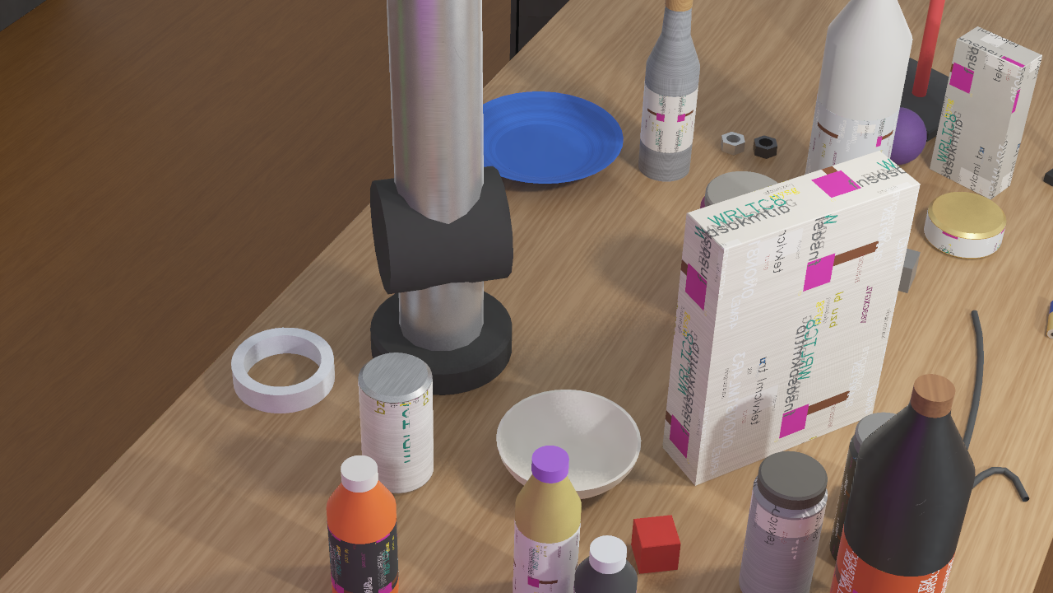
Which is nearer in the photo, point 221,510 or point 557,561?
point 557,561

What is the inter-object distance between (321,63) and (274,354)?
5.848 feet

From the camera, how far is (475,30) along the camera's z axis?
1.507 metres

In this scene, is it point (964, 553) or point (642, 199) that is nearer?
point (964, 553)

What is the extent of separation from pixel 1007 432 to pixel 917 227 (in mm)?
329

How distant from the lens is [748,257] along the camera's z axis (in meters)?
1.453

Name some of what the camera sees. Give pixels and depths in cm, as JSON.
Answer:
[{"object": "bowl", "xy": [576, 430], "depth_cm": 165.1}, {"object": "cube", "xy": [656, 543], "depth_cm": 150.6}]

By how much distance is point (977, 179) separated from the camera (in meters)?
1.971

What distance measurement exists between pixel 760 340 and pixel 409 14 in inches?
16.51

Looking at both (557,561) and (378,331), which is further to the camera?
(378,331)

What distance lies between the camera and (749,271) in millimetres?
1464

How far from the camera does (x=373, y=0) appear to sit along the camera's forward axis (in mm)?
3631

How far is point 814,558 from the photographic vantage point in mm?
1467

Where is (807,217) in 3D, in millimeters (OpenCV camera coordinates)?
(239, -68, 1469)

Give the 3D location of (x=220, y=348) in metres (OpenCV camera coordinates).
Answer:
(-0.492, 0.084, 2.769)

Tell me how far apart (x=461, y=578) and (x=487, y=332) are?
0.294 m

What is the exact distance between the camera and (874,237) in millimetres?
1524

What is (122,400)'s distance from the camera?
2670mm
